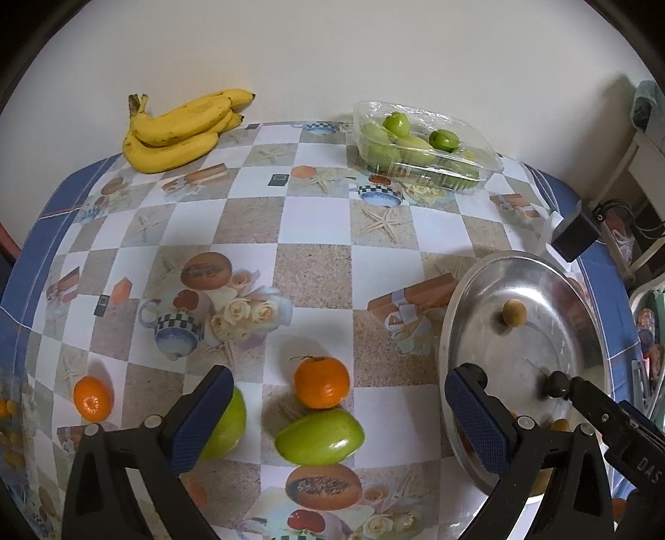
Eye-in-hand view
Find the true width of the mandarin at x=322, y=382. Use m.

about 0.035 metres

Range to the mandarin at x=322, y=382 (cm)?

about 14.6 centimetres

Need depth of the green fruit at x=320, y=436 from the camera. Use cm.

about 13.1 centimetres

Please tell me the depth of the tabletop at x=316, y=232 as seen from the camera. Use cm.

about 23.2 centimetres

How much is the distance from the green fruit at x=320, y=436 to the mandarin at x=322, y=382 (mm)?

about 33 millimetres

